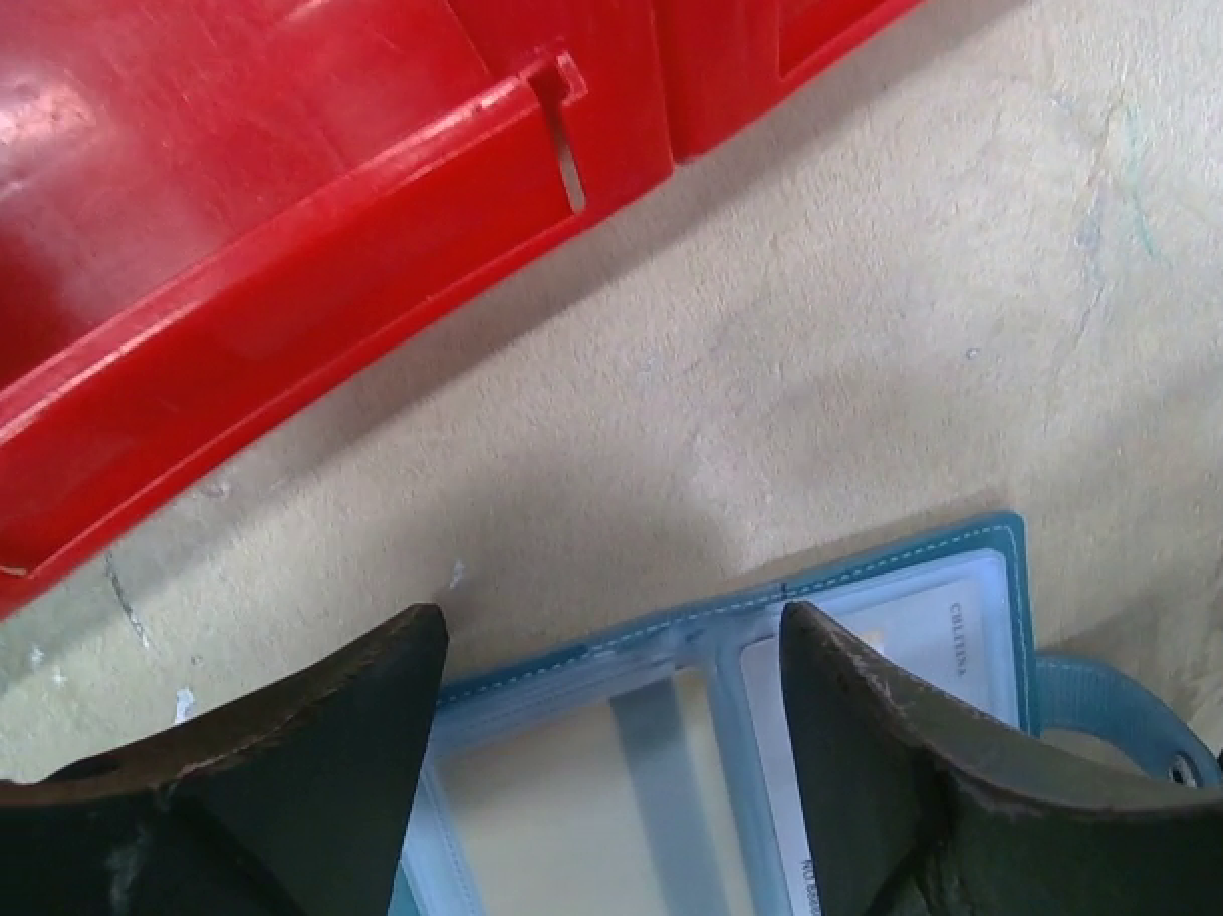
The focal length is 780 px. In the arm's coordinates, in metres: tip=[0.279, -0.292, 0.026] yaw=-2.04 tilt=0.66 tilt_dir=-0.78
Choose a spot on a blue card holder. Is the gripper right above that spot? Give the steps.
Blue card holder: pixel (609, 812)
Going straight down, the gripper lands at: (598, 599)
Offset right in the picture ≈ 0.002 m
Offset up in the picture ≈ -0.045 m
Picture right, in the arm's axes = (cos(yaw), sin(yaw)) = (cos(-2.04), sin(-2.04)) = (-0.452, -0.892)
Picture up, in the arm's axes = (-sin(yaw), cos(yaw)) = (0.892, -0.452)
Move = offset right · picture right + offset up · picture up = 0.002 · (-0.452, -0.892) + (-0.045) · (0.892, -0.452) = (-0.041, 0.019) m
Target = tip + move = (0.279, -0.292) + (-0.041, 0.019) = (0.238, -0.273) m
Length of the move = √((-0.041)² + 0.019²) = 0.045 m
Lined up (within 0.02 m)? 0.045 ≥ 0.02, so no
